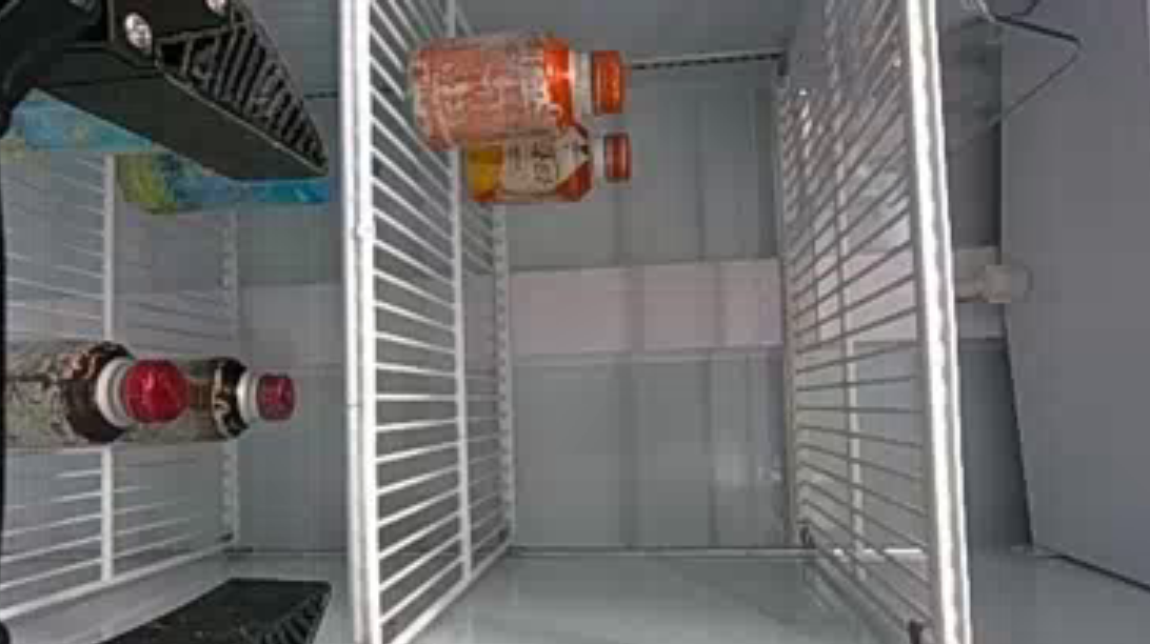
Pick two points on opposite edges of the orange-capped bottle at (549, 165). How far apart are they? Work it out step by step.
Physical span: about 12.6 cm
Endpoints: (469, 171), (630, 160)
Apparent span = sqrt((630 - 469)^2 + (171 - 160)^2) = 161 px
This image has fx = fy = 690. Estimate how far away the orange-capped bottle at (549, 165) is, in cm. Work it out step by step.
Distance from the camera = focal length * physical span / apparent span = 690 * 12.6 / 161 = 54.0 cm
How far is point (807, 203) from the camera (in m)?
0.605
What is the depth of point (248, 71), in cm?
13.7
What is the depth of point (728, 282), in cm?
65.8
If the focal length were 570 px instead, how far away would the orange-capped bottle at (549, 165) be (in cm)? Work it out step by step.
Distance from the camera = focal length * physical span / apparent span = 570 * 12.6 / 161 = 44.6 cm
